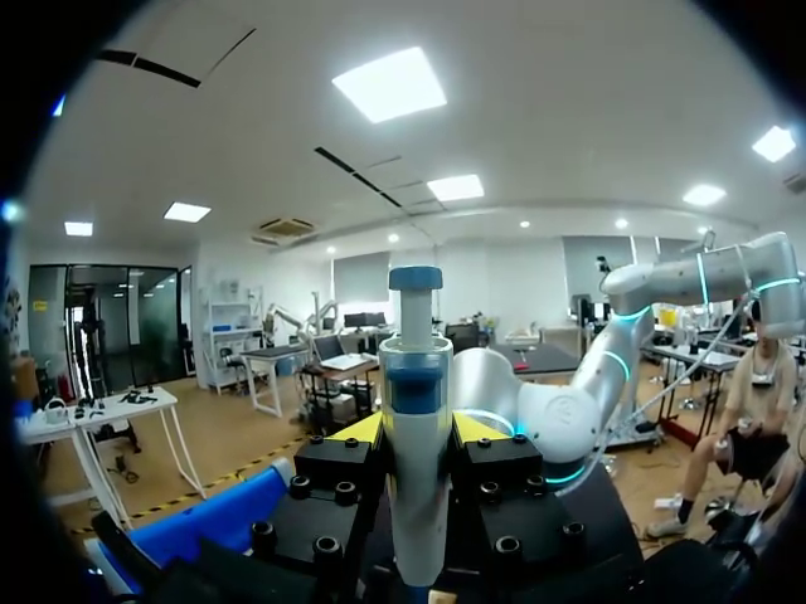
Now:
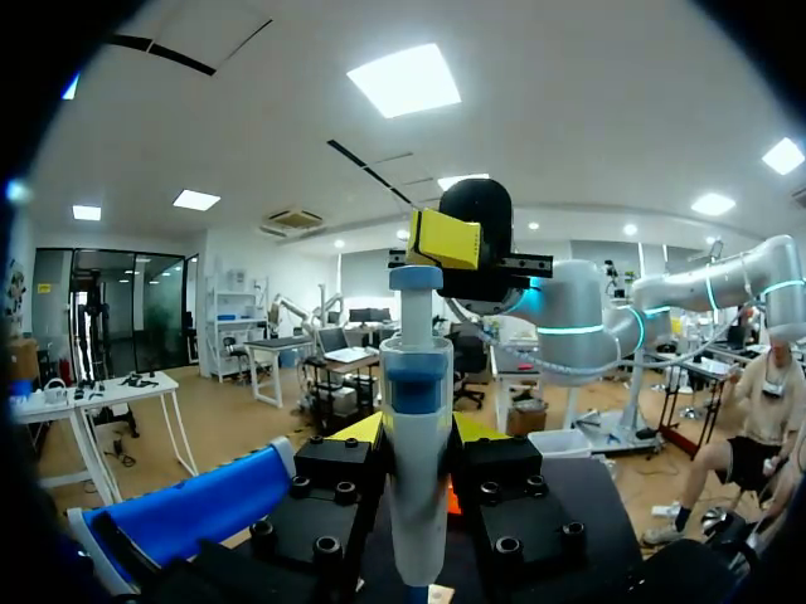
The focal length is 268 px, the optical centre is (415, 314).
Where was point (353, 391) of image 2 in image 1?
[351, 398]
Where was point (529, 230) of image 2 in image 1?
[520, 229]
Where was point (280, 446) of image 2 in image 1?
[280, 466]
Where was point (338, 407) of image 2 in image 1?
[337, 414]
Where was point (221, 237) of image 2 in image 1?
[213, 248]
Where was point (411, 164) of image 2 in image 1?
[399, 168]
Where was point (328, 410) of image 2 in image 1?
[327, 418]
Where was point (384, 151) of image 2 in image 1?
[373, 156]
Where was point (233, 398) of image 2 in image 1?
[232, 409]
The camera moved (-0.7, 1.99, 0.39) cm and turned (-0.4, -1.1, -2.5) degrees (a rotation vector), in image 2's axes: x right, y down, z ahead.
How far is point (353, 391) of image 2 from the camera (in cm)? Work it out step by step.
In image 1: (351, 398)
Lens distortion: small
Without the rotation = (351, 398) rotated by (0.4, 1.1, 2.5) degrees = (353, 393)
Parallax in y = 393 - 391 = 2 px, too small to triangulate
Depth ~ 266.3 cm
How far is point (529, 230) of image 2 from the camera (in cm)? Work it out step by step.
In image 1: (520, 229)
Lens distortion: too large to triangulate
Depth ~ 429.3 cm
